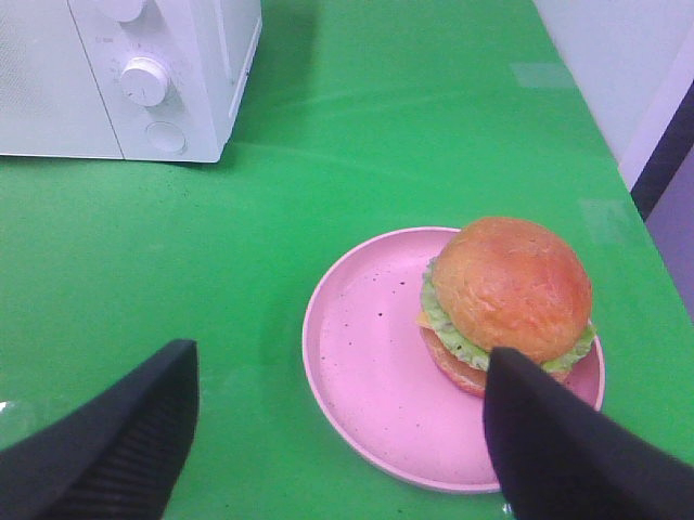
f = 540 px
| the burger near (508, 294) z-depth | 12.8 inches |
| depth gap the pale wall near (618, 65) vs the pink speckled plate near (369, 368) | 6.7 inches |
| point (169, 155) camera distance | 20.4 inches |
